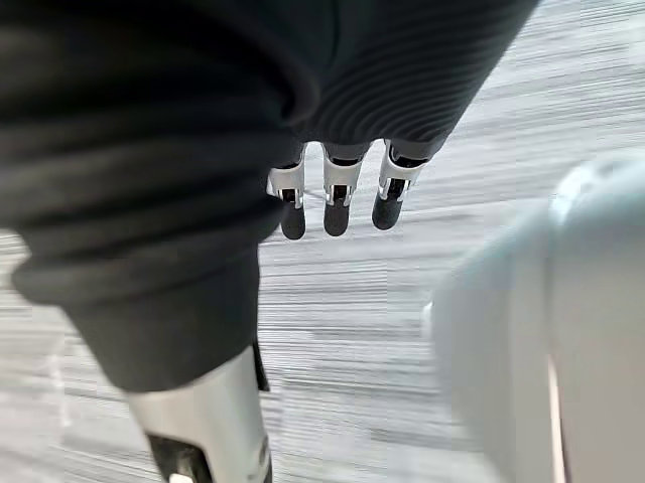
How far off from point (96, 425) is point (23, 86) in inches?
39.66

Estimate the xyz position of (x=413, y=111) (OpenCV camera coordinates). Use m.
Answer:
(0.026, -0.038, 0.081)

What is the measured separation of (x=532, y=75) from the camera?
1.745 feet

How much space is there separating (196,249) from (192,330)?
0.058 feet

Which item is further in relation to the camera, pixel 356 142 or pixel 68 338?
pixel 68 338

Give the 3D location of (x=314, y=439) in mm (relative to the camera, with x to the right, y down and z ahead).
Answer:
(1, 343, 566)

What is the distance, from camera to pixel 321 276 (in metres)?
0.61

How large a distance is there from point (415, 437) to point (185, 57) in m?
0.60

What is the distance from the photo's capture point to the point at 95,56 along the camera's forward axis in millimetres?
40

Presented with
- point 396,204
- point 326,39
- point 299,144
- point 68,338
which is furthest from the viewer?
point 68,338

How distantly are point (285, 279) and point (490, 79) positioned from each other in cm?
53.9

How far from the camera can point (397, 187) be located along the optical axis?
0.482ft

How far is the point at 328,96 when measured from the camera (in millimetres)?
69

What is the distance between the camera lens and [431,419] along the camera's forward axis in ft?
1.65

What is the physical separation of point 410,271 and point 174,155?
543mm

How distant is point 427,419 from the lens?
1.660ft

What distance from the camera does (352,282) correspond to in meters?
0.59

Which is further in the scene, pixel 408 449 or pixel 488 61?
pixel 408 449

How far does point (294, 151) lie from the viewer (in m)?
0.07

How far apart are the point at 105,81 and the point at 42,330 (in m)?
1.20

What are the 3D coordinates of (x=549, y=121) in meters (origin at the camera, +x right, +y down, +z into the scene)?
(0.396, -0.225, 0.511)

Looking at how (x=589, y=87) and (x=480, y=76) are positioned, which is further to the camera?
(x=589, y=87)

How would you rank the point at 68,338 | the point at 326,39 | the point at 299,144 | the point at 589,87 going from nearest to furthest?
the point at 326,39 → the point at 299,144 → the point at 589,87 → the point at 68,338
